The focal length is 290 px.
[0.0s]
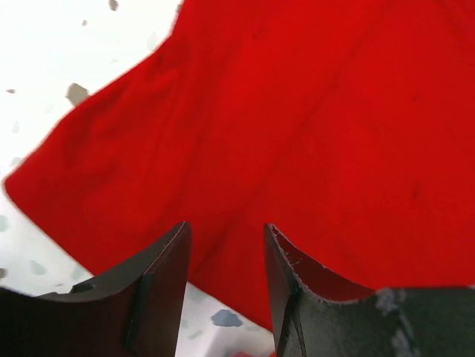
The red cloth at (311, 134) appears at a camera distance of twenty centimetres.
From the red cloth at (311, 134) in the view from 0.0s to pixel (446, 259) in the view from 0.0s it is fourteen centimetres.
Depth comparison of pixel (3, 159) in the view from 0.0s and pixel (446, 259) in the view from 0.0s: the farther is pixel (446, 259) in the view from 0.0s.
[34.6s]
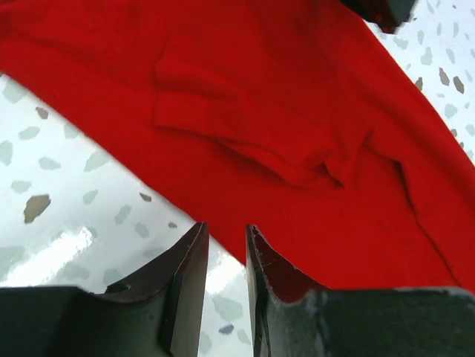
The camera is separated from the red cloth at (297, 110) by twenty-three centimetres.
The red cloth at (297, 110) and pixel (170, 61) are ten centimetres apart.
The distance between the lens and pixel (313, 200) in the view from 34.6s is twenty-three centimetres.
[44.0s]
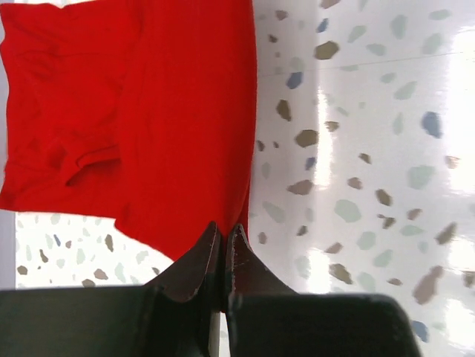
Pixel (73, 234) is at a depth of thirty-four centimetres.
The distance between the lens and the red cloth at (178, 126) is twenty-six centimetres.
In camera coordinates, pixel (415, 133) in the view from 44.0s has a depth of twenty-one centimetres.
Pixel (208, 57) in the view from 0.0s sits nineteen centimetres from the camera.
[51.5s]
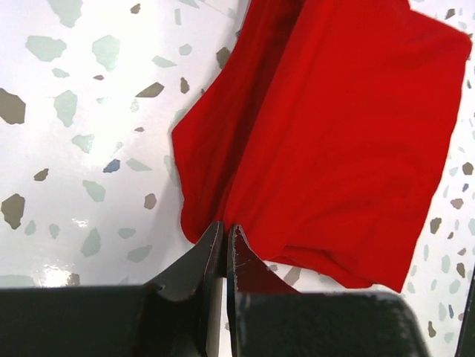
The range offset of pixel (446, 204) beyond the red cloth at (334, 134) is eight centimetres.
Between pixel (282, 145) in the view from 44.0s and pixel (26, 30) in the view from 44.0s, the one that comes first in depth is pixel (282, 145) in the view from 44.0s.
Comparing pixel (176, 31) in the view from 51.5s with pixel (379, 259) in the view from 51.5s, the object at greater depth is pixel (379, 259) in the view from 51.5s.
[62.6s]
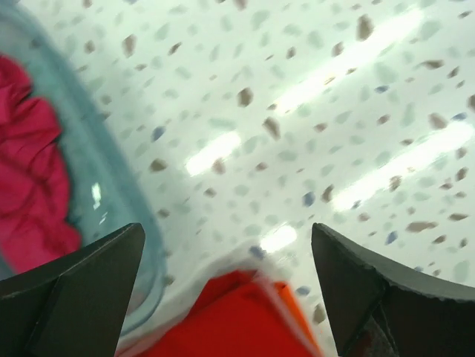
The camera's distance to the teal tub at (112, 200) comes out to thirty-six centimetres.
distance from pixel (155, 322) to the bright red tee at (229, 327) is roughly thirteen centimetres
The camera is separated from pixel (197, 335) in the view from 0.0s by twenty centimetres.
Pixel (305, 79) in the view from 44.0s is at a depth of twenty-four centimetres.
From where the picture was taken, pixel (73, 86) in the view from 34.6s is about eighteen centimetres away.
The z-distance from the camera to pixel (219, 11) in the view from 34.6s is twenty-two centimetres.
